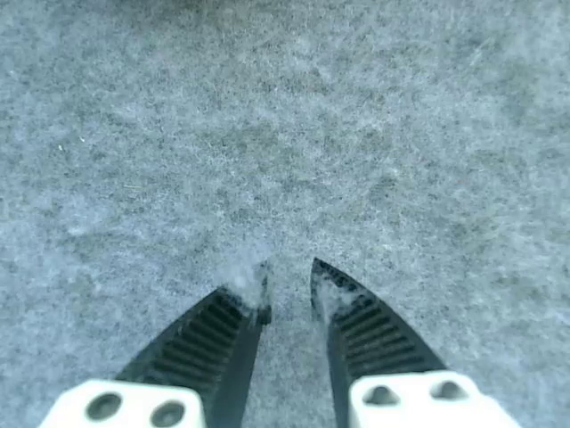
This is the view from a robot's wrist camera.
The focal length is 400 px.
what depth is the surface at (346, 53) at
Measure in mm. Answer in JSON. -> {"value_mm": 141}
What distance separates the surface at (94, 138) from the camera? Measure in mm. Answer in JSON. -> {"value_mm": 145}
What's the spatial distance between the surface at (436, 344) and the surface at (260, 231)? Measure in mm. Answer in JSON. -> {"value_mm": 69}
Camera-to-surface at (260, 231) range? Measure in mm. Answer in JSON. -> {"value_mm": 138}
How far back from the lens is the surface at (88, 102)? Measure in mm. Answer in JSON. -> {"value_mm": 146}
